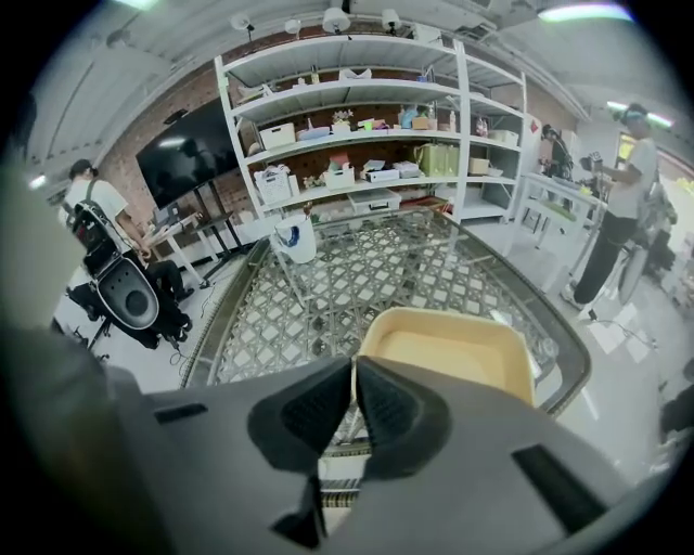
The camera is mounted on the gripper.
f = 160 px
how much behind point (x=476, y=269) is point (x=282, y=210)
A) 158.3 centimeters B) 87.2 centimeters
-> A
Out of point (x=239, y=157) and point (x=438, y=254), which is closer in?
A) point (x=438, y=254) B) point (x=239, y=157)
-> A
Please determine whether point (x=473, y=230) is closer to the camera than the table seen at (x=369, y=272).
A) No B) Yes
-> A
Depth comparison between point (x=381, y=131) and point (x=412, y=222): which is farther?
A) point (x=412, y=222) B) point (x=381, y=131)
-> B
